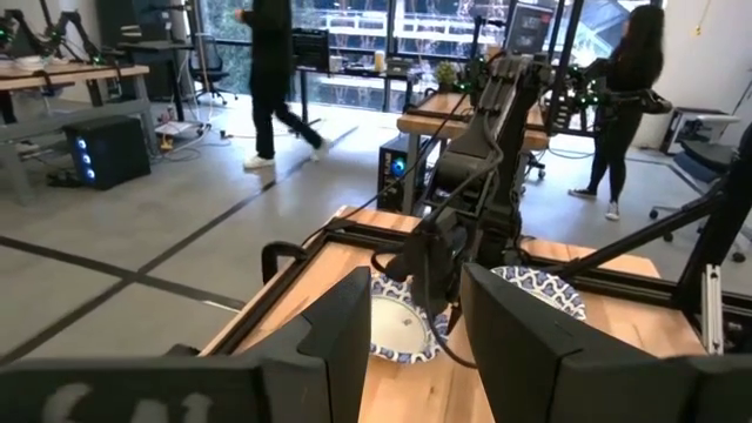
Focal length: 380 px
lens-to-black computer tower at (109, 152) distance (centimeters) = 314
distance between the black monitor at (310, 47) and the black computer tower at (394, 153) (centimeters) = 226
